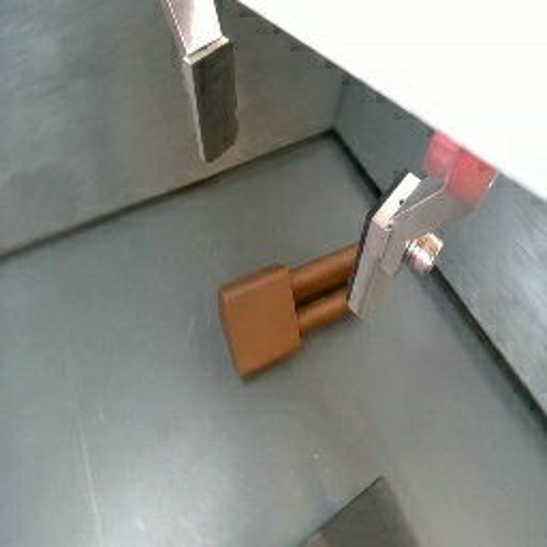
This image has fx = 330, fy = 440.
Pixel (20,238) is farther from the camera than pixel (415,475) by 4 cm.
The distance between the camera and pixel (124,379) comes out to 20 cm.
Pixel (509,310) sits 22 cm from the camera.
Along the camera's viewing axis, pixel (90,285) is 23 cm out.
Pixel (381,321) lies at roughly 24 cm from the camera.
The distance between the camera and pixel (16,251) comes out to 24 cm.
Pixel (124,379) and pixel (415,475) sit about 18 cm from each other.
